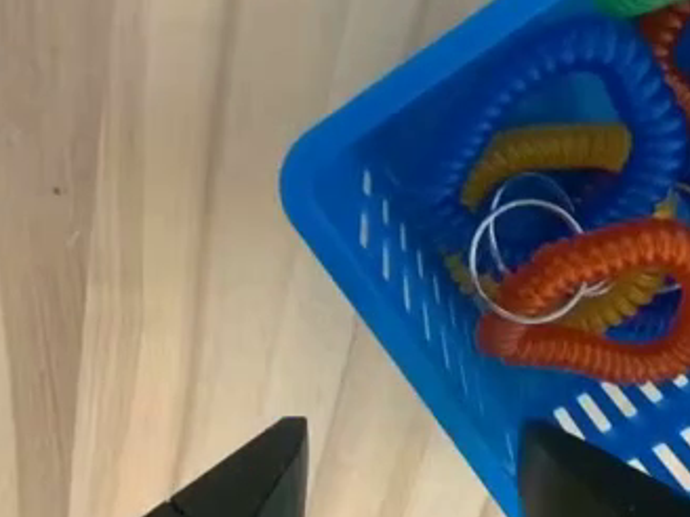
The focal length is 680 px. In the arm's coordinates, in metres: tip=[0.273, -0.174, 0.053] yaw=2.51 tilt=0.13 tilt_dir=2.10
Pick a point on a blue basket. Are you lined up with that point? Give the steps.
Blue basket: at (409, 219)
Where the gripper would land: (420, 427)
Offset right in the picture ≈ 0.007 m
Offset up in the picture ≈ 0.023 m
Picture right, in the arm's axes = (cos(yaw), sin(yaw)) = (cos(2.51), sin(2.51)) = (-0.807, 0.590)
Picture up, in the arm's axes = (-sin(yaw), cos(yaw)) = (-0.590, -0.807)
Move = offset right × picture right + offset up × picture up = 0.007 × (-0.807, 0.590) + 0.023 × (-0.590, -0.807) = (-0.019, -0.014) m
New position = tip + move = (0.273, -0.174) + (-0.019, -0.014) = (0.254, -0.188) m
Length of the move = √((-0.019)² + (-0.014)²) = 0.024 m
Lined up (within 0.02 m)? 0.024 ≥ 0.02, so no
